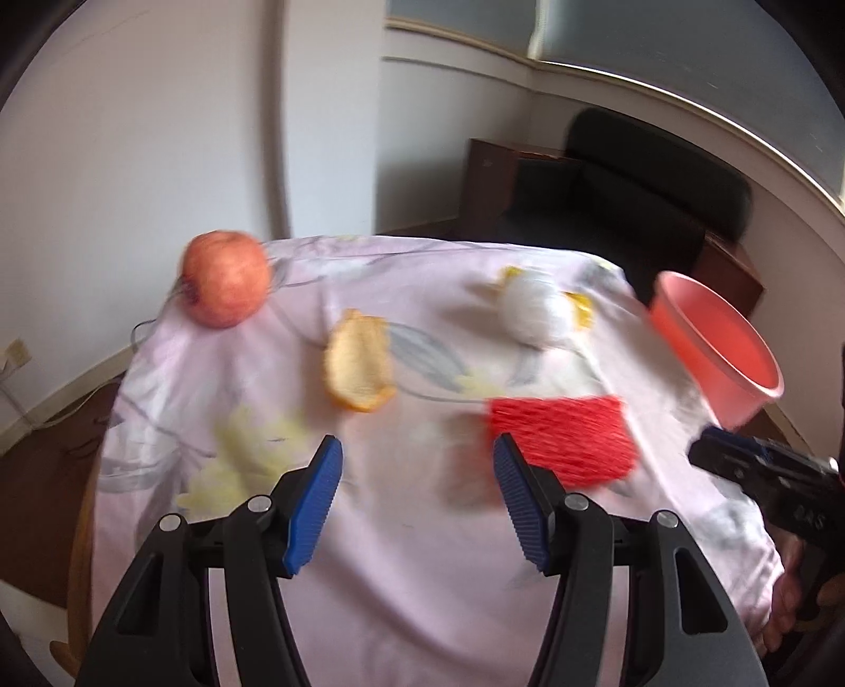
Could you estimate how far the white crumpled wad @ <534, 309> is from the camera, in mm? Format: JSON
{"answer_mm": 228}
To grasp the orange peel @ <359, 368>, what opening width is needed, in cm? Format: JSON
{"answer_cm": 4.7}
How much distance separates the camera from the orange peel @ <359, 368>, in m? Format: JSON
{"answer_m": 0.213}
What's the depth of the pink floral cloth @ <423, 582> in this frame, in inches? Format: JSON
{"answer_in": 5.0}
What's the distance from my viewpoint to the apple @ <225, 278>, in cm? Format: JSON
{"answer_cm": 20.3}
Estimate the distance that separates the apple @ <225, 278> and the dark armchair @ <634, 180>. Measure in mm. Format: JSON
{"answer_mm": 1304}
